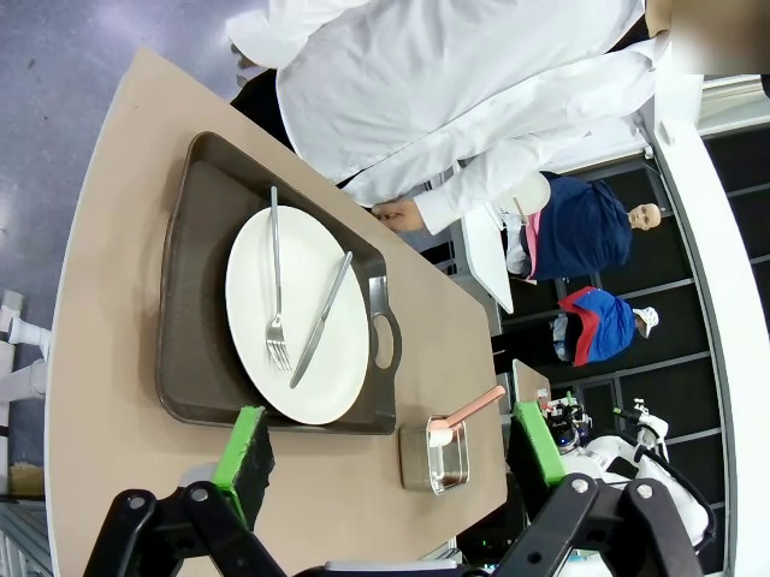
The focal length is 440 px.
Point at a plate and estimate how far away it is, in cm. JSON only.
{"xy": [250, 289], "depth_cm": 43.6}
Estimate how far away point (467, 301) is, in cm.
116.2
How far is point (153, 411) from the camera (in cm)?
31.6
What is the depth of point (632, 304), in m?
4.226
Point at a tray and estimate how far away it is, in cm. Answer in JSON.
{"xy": [193, 301], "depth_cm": 37.9}
